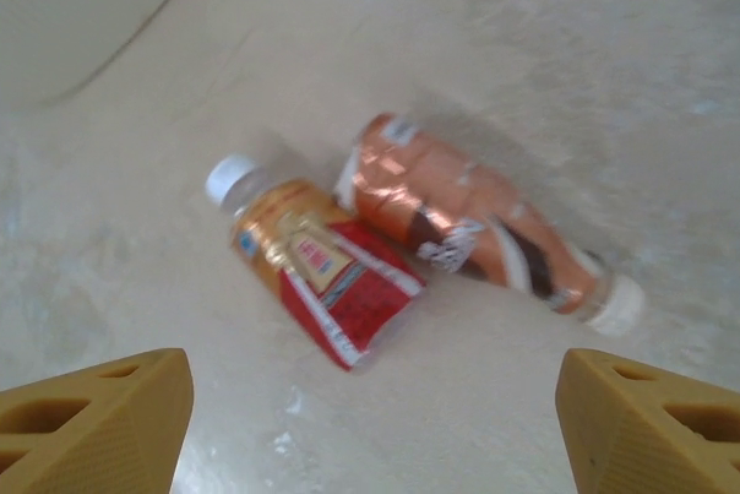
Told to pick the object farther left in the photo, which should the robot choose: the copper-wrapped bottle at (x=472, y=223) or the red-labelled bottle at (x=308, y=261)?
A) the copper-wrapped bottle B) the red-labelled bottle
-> B)
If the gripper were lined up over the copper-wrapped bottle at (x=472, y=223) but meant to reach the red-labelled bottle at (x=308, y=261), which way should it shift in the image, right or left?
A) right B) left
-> B)
